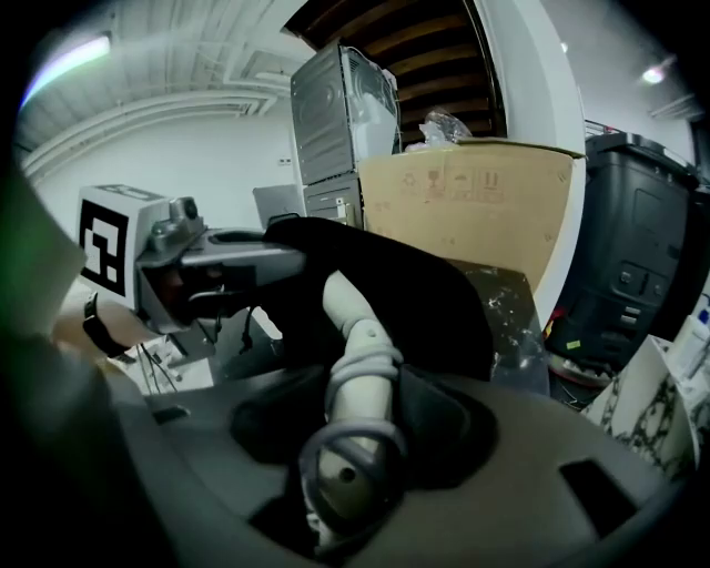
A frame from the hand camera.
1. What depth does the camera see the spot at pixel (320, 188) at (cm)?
94.6
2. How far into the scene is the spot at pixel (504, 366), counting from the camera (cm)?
13.1
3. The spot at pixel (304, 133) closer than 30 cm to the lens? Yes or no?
no
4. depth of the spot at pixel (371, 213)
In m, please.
0.504
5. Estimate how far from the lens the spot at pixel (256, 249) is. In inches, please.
4.4
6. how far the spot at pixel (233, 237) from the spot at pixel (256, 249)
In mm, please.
52
